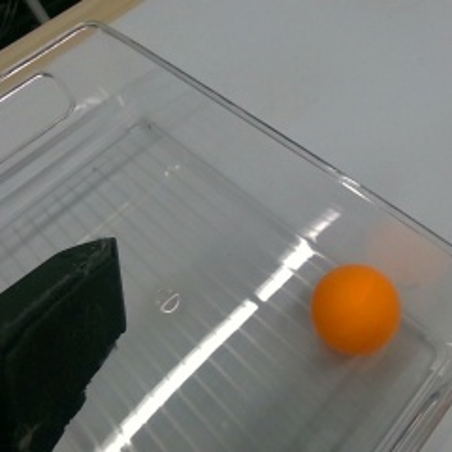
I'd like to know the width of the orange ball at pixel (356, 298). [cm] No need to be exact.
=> 4 centimeters
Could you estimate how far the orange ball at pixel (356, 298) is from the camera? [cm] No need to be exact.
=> 17 centimeters
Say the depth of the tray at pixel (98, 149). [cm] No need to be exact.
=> 29 centimeters
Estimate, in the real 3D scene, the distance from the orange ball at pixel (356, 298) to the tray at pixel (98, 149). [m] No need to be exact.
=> 0.22 meters
